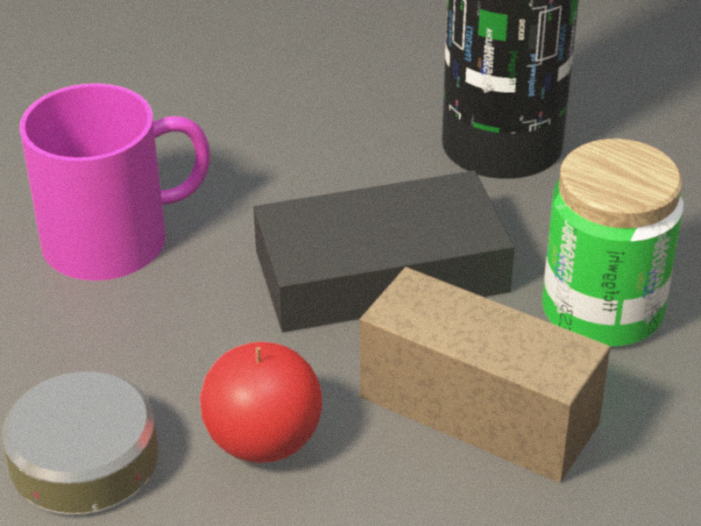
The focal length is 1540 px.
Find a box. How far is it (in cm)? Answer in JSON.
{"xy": [482, 373], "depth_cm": 85.2}
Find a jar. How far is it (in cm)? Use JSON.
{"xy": [612, 241], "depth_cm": 89.3}
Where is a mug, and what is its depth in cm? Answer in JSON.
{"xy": [105, 192], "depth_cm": 96.0}
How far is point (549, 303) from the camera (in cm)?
95.9
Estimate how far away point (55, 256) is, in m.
1.003
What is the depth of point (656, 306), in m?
0.940
